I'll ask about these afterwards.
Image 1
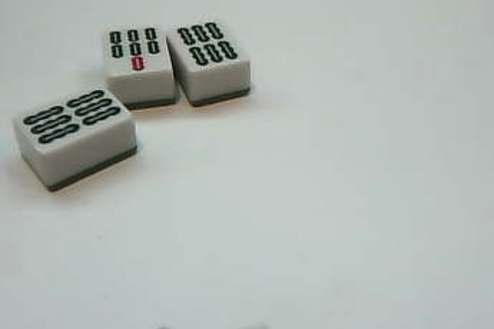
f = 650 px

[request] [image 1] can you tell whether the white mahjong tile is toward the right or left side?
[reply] Left
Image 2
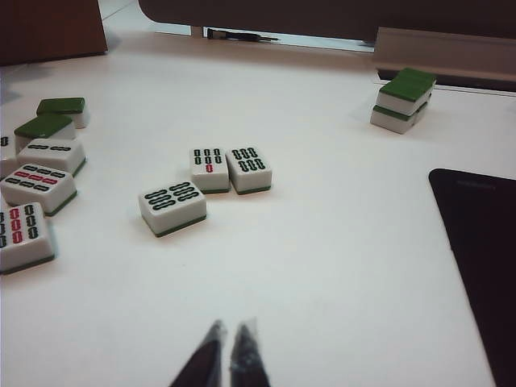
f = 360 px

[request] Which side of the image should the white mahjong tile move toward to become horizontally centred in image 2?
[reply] Right
